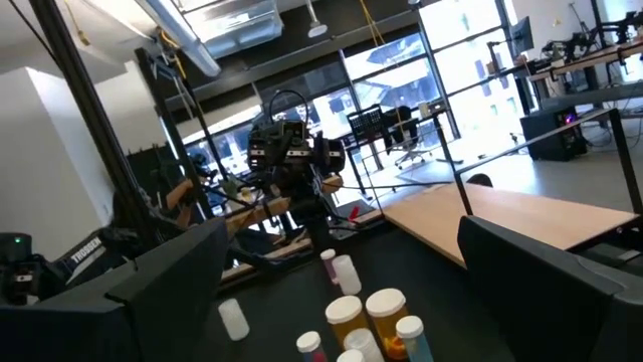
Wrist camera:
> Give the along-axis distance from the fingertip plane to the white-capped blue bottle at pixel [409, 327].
about 6.0 in
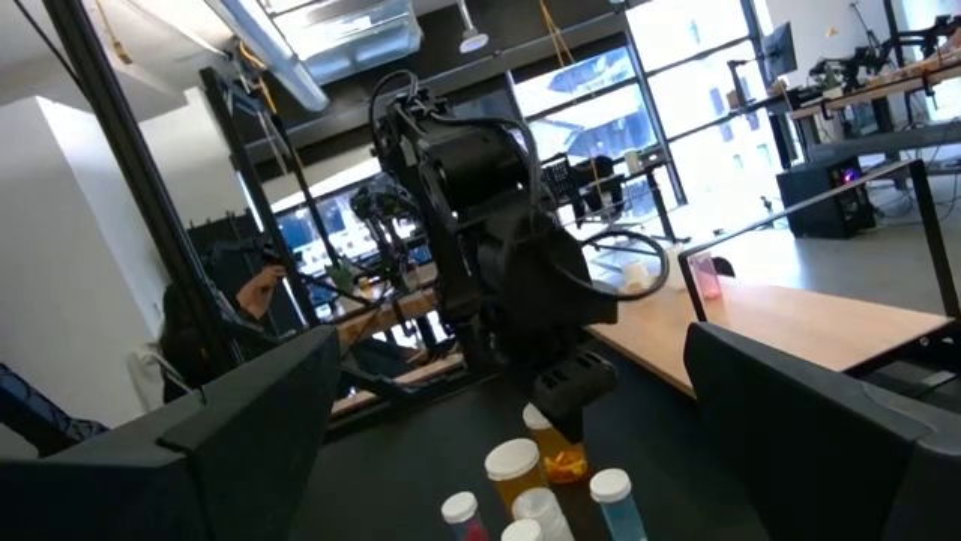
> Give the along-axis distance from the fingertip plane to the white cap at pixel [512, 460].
about 8.3 in
